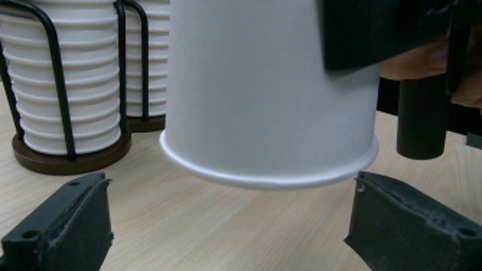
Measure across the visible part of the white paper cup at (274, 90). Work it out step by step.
True size: about 6.8 cm
Edges: (169, 90), (377, 90)
Size in the image = 377 - 169 = 208 px
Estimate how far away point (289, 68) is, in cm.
8.7
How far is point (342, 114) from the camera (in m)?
0.096
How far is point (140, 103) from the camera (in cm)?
33.2
